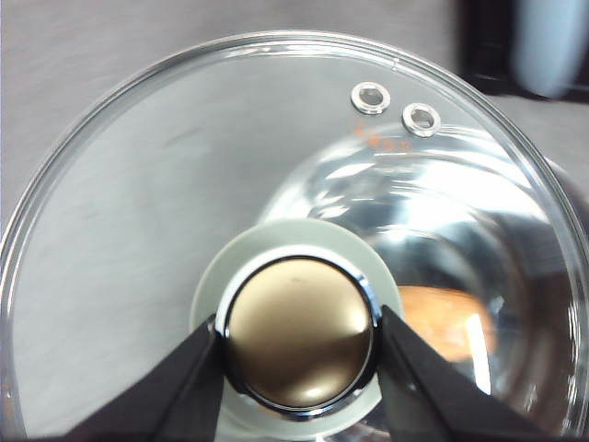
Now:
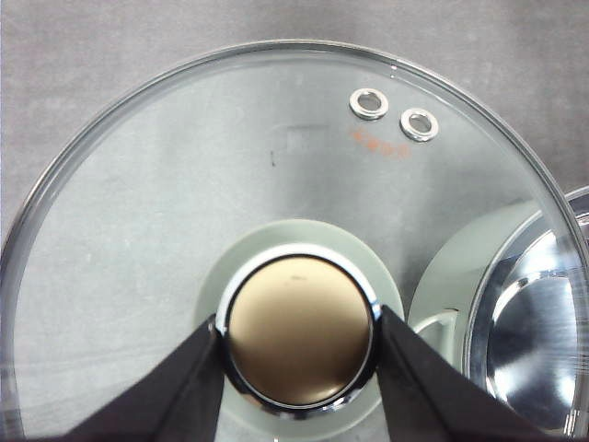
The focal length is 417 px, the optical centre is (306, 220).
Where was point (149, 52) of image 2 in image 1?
out of view
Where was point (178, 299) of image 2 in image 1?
[31, 381]
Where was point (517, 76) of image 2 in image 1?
hidden
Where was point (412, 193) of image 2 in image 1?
[233, 199]
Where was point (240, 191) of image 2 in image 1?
[66, 252]
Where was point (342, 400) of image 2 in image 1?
moved
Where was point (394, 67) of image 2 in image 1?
moved
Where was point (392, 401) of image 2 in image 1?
on the gripper
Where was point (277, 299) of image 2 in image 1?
moved
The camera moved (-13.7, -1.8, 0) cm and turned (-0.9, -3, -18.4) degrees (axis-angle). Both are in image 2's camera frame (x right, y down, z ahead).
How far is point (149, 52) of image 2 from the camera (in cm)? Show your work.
Same point in image 1: out of view, so can't triangulate
Depth ≈ 42.6 cm
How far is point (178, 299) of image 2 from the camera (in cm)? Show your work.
Same point in image 1: (31, 381)
Lens distortion: small
Without the rotation = (31, 381) rotated by (0.9, 3, 18.4) degrees = (28, 281)
Shift in x = 28 - 178 = -150 px
Pixels from centre = 28 - 306 = -278 px
Depth = (focal length × move right - pixels from centre × move ahead) / shift = (417 × (-13.7) - (-278) × 0) / (-150) = (-5712.9 - 0) / (-150) = -5712.9 / (-150) = 38.1 cm
